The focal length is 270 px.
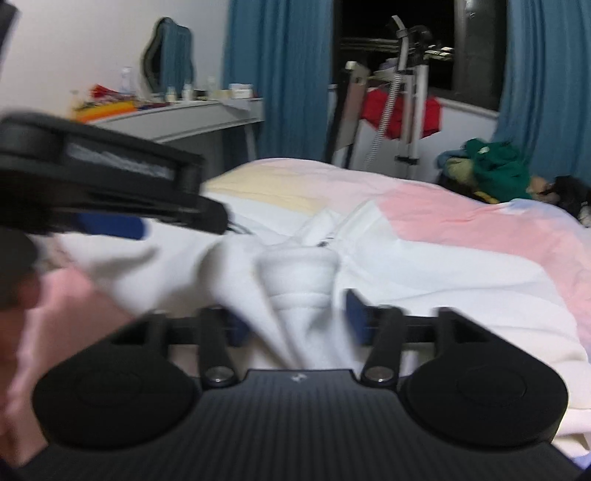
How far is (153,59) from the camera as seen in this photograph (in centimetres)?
122.6

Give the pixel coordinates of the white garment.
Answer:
[299, 281]

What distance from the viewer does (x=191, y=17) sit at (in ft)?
4.37

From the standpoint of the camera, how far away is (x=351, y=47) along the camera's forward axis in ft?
5.70

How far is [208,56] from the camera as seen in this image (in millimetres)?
1619

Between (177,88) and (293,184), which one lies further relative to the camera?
(177,88)

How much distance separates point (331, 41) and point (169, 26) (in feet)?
3.46

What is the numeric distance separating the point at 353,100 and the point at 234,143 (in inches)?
48.73

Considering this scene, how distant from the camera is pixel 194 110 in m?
1.26

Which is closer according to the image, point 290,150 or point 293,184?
point 293,184

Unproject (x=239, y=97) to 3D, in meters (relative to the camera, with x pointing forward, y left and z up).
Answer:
(1.669, 0.418, 0.902)

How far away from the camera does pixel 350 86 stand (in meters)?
0.92

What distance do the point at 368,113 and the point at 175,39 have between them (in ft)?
4.21

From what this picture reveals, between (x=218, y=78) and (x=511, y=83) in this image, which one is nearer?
(x=511, y=83)

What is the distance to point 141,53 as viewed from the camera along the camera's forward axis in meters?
1.15

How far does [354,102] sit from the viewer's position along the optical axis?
1.05 m

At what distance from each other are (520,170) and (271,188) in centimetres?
130.1

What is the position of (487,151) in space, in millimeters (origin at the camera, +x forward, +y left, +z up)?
(1096, -916, 395)
